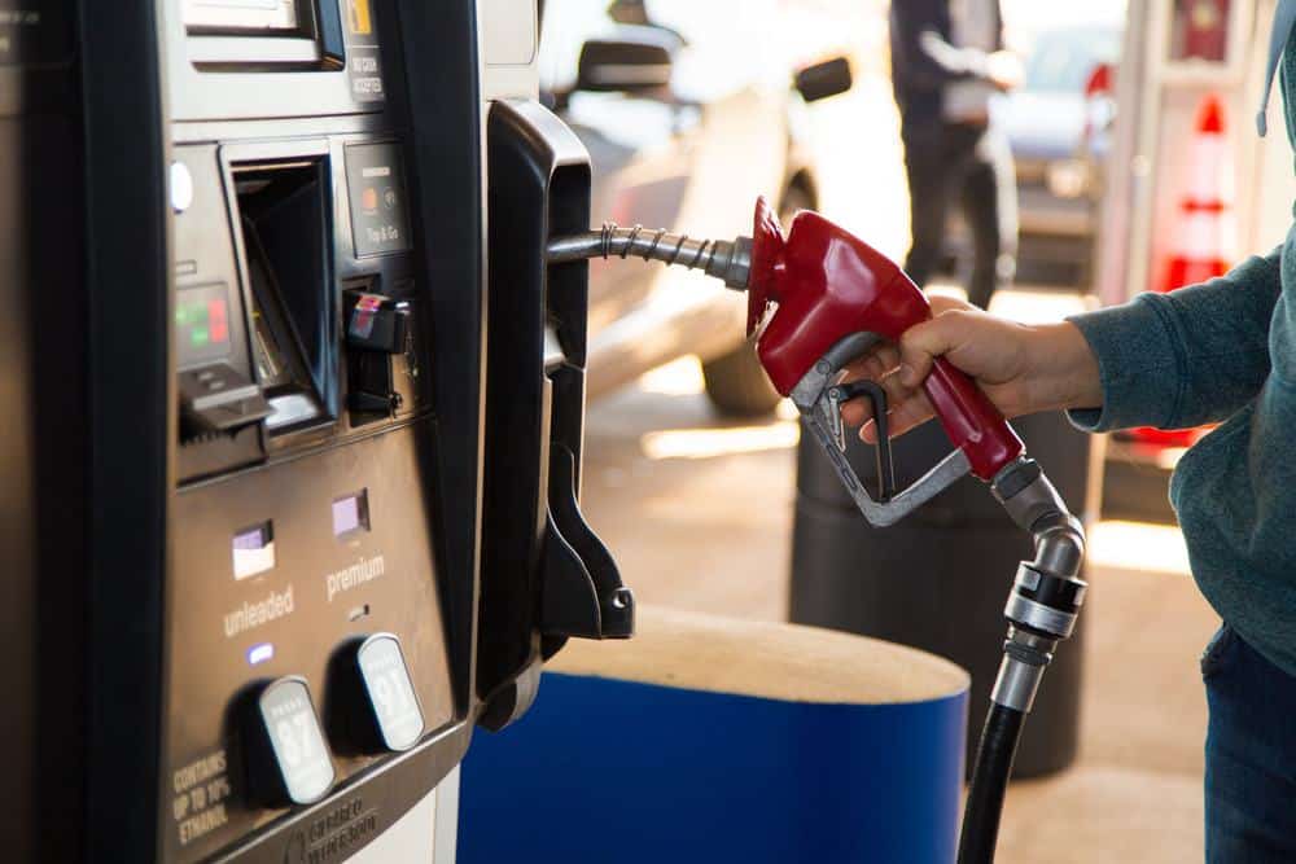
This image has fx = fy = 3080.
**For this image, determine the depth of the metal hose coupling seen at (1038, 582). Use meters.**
2.489 m, roughly.

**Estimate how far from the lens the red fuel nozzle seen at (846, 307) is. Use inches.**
About 95.7 in from the camera.

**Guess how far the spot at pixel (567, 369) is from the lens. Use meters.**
Maybe 2.433 m.

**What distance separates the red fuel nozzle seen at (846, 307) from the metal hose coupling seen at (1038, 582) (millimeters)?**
Looks like 277 mm.

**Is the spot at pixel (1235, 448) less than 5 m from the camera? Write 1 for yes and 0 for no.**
1

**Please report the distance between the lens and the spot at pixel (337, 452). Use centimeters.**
Approximately 220.4 cm.

